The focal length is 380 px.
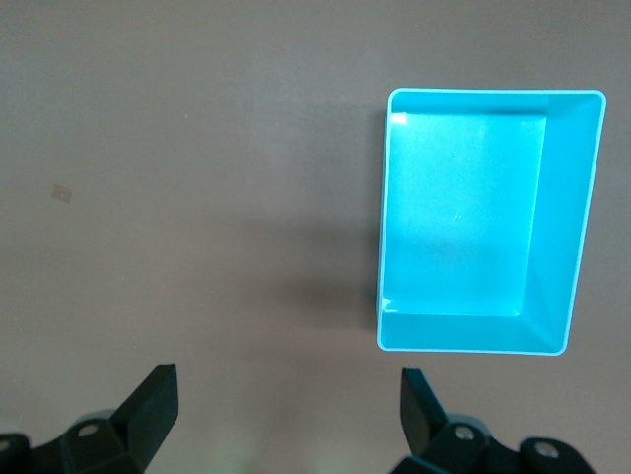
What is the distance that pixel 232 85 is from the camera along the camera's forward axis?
53.0cm

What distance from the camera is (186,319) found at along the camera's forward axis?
59.9cm

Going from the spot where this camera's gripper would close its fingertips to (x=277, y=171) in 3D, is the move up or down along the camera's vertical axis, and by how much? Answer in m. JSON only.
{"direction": "up", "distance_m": 0.156}

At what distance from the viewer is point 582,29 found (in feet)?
1.63

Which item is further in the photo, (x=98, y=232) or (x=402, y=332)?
(x=98, y=232)

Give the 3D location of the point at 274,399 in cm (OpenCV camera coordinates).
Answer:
(-7.1, 26.1, 61.8)

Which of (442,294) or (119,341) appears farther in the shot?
(119,341)

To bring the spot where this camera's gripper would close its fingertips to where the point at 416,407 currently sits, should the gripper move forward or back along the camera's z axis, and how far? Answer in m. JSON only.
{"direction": "back", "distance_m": 0.040}

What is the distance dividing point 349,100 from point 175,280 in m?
0.37

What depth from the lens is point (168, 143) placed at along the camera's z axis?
0.55m

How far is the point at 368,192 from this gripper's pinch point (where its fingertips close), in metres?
0.41

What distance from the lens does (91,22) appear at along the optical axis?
0.52 m

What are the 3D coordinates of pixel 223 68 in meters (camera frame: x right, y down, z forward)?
(-0.131, -0.235, 0.526)

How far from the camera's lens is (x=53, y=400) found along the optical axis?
2.091 ft

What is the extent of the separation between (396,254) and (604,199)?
30.2 cm

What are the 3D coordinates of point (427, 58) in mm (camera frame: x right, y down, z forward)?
(148, -242, 512)

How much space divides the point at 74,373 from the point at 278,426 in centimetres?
34.9

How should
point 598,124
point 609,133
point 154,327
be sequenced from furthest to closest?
point 154,327, point 609,133, point 598,124

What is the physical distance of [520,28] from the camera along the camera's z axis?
50.0 cm

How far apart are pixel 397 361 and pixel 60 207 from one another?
1.865 ft

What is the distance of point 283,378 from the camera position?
610 mm

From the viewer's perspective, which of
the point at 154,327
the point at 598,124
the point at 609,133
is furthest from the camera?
the point at 154,327

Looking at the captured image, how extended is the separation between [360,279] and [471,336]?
0.17 meters

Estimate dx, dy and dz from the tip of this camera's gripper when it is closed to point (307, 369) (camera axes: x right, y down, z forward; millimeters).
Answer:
(-7, 148, 442)

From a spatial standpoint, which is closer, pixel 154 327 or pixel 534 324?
pixel 534 324

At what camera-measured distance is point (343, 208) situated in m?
0.56

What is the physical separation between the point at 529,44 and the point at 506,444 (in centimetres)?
60.4
